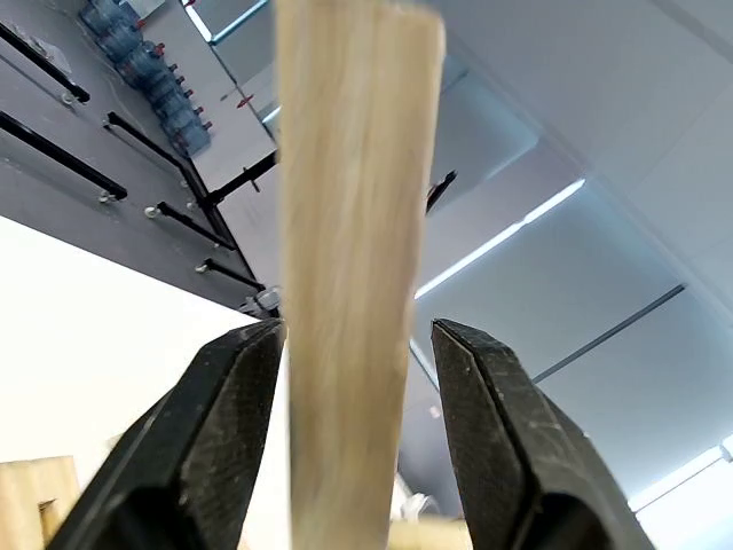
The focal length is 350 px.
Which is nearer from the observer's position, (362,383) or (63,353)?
(362,383)

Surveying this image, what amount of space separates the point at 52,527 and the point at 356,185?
29.7 cm

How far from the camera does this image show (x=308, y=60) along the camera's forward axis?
0.078 metres

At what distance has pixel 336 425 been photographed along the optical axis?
3.62 inches

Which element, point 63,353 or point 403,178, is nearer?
point 403,178

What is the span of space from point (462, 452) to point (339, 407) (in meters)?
0.032

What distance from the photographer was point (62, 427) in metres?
0.287

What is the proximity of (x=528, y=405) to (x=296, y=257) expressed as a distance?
6.2 centimetres

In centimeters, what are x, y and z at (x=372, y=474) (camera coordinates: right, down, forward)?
(0.2, 4.8, 9.6)

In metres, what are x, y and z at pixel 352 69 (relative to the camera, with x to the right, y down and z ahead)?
(-0.003, -0.052, 0.078)

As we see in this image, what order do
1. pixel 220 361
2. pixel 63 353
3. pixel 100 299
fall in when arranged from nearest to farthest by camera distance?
pixel 220 361 → pixel 63 353 → pixel 100 299

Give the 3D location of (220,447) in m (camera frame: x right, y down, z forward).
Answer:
(-0.026, 0.027, 0.063)

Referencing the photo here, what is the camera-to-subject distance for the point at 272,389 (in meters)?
0.092

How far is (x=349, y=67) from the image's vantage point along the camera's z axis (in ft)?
0.256

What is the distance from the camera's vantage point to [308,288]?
3.44 inches

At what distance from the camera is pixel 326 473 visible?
9.4 cm

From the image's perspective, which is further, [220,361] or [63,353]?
[63,353]

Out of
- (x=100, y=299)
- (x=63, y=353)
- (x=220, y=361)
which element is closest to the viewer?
(x=220, y=361)

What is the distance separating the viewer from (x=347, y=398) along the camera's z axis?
91 millimetres

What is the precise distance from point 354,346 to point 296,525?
57mm

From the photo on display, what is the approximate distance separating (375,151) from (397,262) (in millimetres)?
28

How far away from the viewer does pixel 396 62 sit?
79 mm

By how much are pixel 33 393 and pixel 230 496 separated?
0.330 meters
